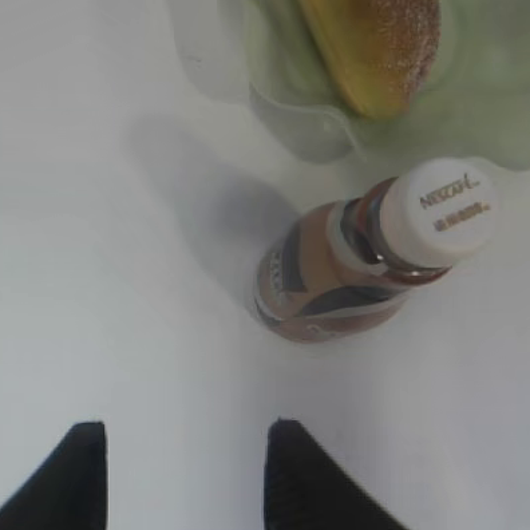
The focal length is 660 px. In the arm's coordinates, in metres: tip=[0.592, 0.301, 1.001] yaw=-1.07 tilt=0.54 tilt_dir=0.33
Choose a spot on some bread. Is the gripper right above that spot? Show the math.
Bread: at (378, 42)
Where the gripper would land: (135, 424)
Error right in the image ≈ 0.113 m
Error up in the image ≈ 0.187 m
Image right, in the arm's axes = (cos(yaw), sin(yaw)) = (cos(-1.07), sin(-1.07)) = (0.480, -0.877)
Image up, in the arm's axes = (-sin(yaw), cos(yaw)) = (0.877, 0.480)
Move = error right × image right + error up × image up = 0.113 × (0.480, -0.877) + 0.187 × (0.877, 0.480) = (0.218, -0.009) m
Target = tip + move = (0.592, 0.301) + (0.218, -0.009) = (0.810, 0.292) m
Length of the move = √(0.218² + (-0.009)²) = 0.218 m
Lined up (within 0.02 m)? 0.218 ≥ 0.02, so no
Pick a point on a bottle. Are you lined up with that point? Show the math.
Bottle: at (351, 260)
Where the gripper would land: (135, 424)
Error right in the image ≈ 0.072 m
Error up in the image ≈ 0.063 m
Image right, in the arm's axes = (cos(yaw), sin(yaw)) = (cos(-1.07), sin(-1.07)) = (0.480, -0.877)
Image up, in the arm's axes = (-sin(yaw), cos(yaw)) = (0.877, 0.480)
Move = error right × image right + error up × image up = 0.072 × (0.480, -0.877) + 0.063 × (0.877, 0.480) = (0.090, -0.033) m
Target = tip + move = (0.592, 0.301) + (0.090, -0.033) = (0.682, 0.268) m
Length of the move = √(0.090² + (-0.033)²) = 0.096 m
Lined up (within 0.02 m)? 0.096 ≥ 0.02, so no
